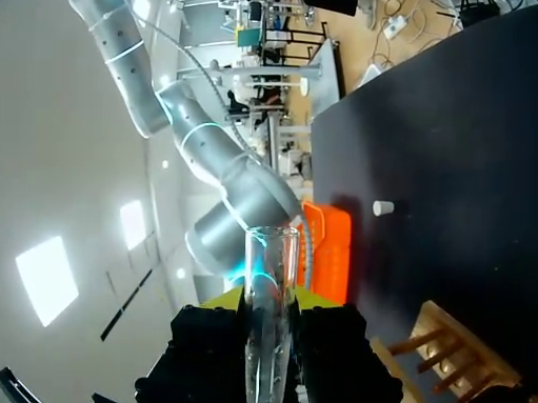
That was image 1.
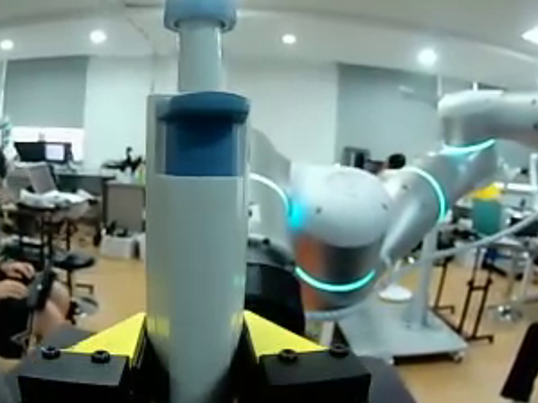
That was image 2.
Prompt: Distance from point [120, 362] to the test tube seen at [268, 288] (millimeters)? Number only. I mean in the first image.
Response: 2953

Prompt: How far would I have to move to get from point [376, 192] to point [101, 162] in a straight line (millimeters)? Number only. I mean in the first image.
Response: 2770

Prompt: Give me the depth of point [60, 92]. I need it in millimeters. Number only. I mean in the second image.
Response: 4958

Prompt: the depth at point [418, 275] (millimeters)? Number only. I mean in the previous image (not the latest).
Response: 233

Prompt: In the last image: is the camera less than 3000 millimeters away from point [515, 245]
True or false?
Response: True.

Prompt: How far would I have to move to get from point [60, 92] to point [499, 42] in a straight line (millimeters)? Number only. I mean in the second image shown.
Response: 6043

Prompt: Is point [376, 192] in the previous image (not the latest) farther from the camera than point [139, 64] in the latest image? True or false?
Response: False.

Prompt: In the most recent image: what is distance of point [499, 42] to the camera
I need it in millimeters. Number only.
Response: 3591

